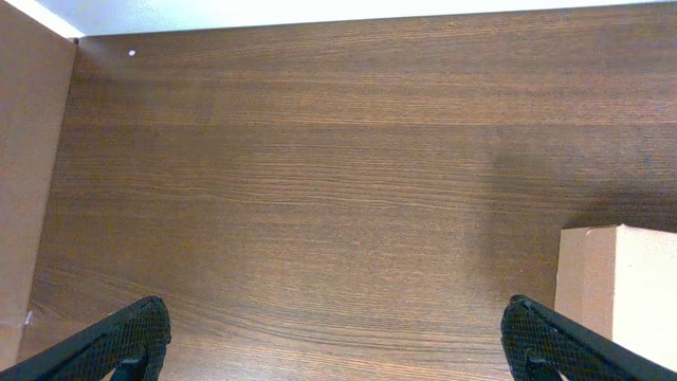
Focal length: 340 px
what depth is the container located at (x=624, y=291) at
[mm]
266 mm
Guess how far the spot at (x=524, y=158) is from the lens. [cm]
39.6 cm
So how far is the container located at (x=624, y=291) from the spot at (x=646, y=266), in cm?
2.7 cm
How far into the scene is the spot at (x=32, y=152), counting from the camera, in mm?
491 mm
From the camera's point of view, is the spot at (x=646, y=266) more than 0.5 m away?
No
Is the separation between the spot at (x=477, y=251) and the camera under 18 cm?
No
